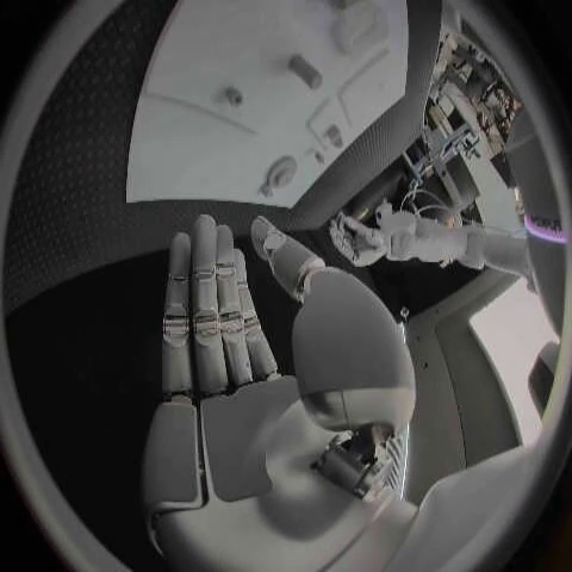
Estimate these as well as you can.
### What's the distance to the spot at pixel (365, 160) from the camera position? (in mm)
The camera is 435 mm from the spot at pixel (365, 160).

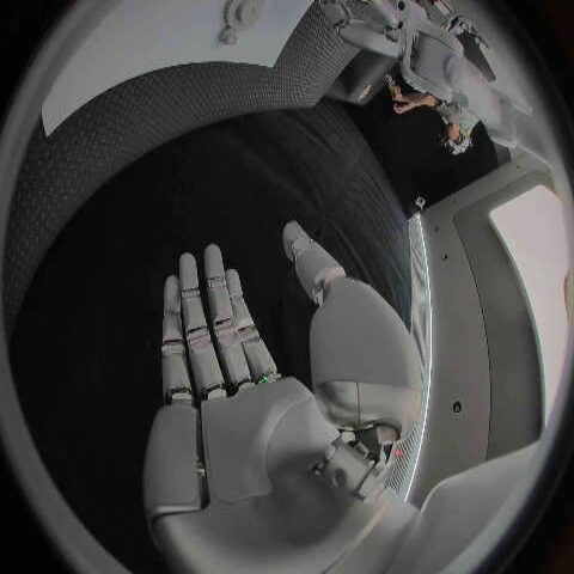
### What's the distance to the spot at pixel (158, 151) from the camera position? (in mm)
The camera is 185 mm from the spot at pixel (158, 151).

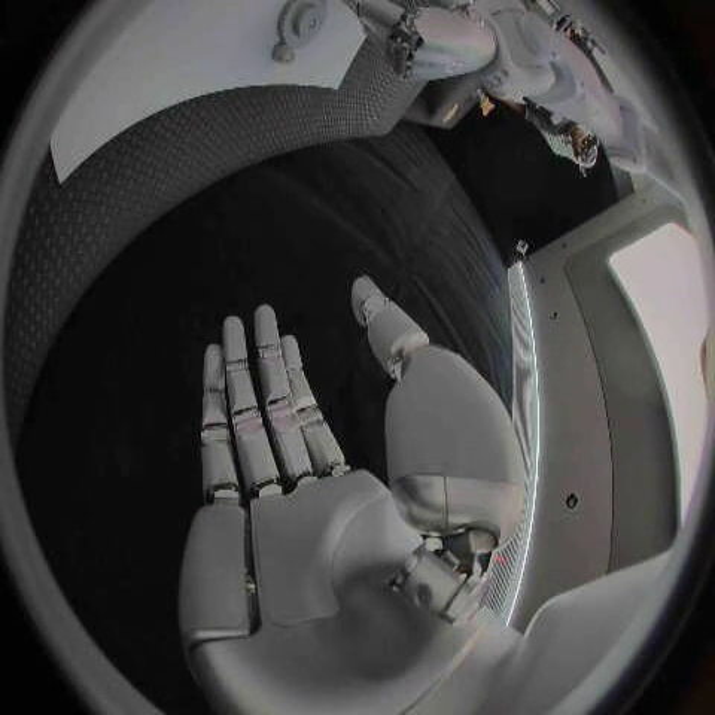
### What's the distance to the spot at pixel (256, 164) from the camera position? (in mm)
The camera is 254 mm from the spot at pixel (256, 164).

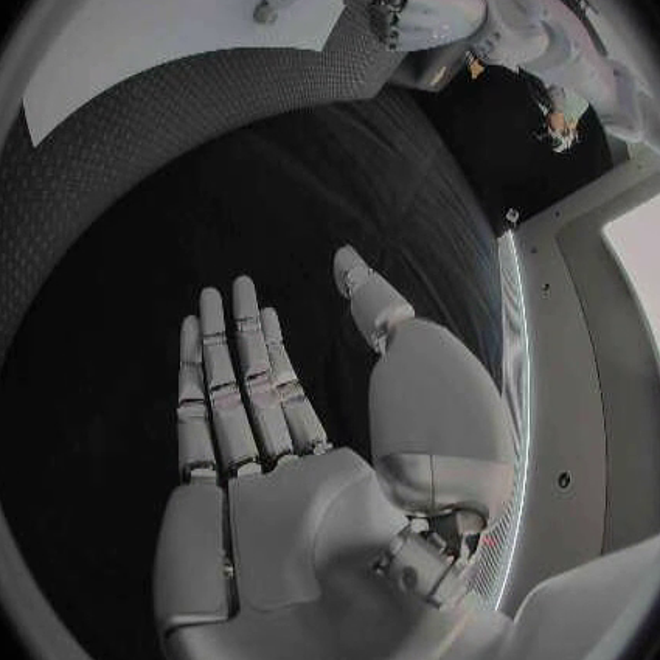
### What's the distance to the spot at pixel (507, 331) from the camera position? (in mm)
The camera is 1700 mm from the spot at pixel (507, 331).

